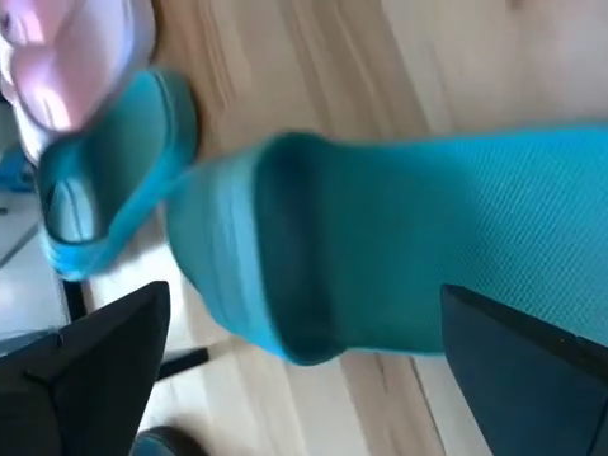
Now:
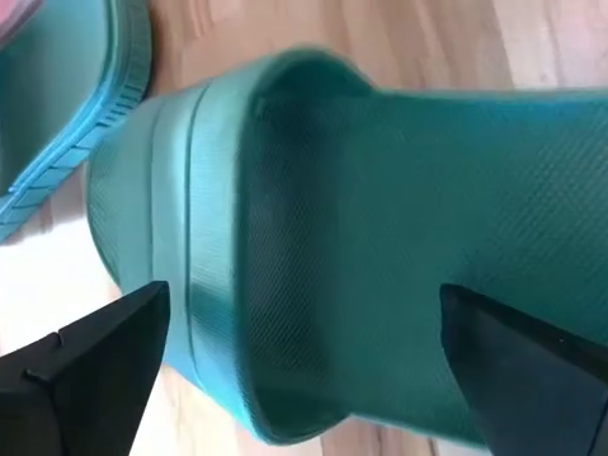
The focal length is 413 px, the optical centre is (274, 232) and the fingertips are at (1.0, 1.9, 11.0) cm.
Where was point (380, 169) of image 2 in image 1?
[351, 196]
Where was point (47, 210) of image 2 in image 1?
[134, 243]
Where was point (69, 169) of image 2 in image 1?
[146, 212]
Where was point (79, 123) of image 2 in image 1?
[150, 179]
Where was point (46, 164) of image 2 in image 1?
[130, 210]
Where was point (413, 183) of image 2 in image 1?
[372, 203]
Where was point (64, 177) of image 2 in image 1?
[143, 218]
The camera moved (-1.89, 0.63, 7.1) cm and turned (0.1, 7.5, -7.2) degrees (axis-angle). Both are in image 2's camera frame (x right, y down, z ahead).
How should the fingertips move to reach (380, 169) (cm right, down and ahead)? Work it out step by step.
Same point in image 1: (351, 196)
Lens distortion: small
Without the rotation = (351, 196) rotated by (-0.1, -7.5, 7.2) degrees = (300, 204)
Disparity in x = 300 - 380 = -80 px
Pixels from centre = 300 - 274 = 26 px
Depth = (focal length * move right - pixels from centre * move ahead) / disparity = (413 * (-1.89) - 26 * 7.1) / (-80) = (-780.57 - 184.6) / (-80) = -965.17 / (-80) = 12.1 cm
Right of the camera = (x - centre x) * depth / focal length = (380 - 274) * 12.1 / 413 = 3.1 cm
Down from the camera = (y - centre y) * depth / focal length = (169 - 232) * 12.1 / 413 = -1.8 cm
From the fingertips = (right, down, depth) - fingertips = (3.1, -1.8, 12.1) - (1.0, 1.9, 11.0) = (2.1, -3.7, 1.1) cm
Is that point where the fingertips would close? no
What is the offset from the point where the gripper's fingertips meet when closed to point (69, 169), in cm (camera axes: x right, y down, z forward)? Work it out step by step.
Same point in image 1: (146, 212)
Lens distortion: small
Without the rotation = (146, 212) rotated by (-0.1, -7.5, 7.2) degrees = (88, 192)
Disparity in y = 192 - 169 = 23 px
Pixels from centre = 192 - 232 = -40 px
Depth = (focal length * move down - pixels from centre * move ahead) / disparity = (413 * 0.63 - (-40) * 7.1) / 23 = (260.19 - (-284)) / 23 = 544.19 / 23 = 23.7 cm
Right of the camera = (x - centre x) * depth / focal length = (69 - 274) * 23.7 / 413 = -11.8 cm
Down from the camera = (y - centre y) * depth / focal length = (169 - 232) * 23.7 / 413 = -3.6 cm
From the fingertips = (right, down, depth) - fingertips = (-11.8, -3.6, 23.7) - (1.0, 1.9, 11.0) = (-12.8, -5.5, 12.7) cm
Is that point where the fingertips would close? no
